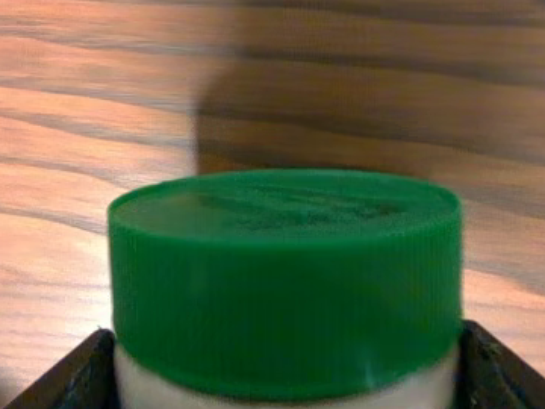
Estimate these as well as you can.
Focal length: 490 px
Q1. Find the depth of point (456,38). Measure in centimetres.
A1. 11.5

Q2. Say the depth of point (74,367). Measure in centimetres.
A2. 7.3

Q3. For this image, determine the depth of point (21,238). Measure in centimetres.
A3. 13.8

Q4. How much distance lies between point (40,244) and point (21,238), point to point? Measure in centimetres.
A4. 0.5

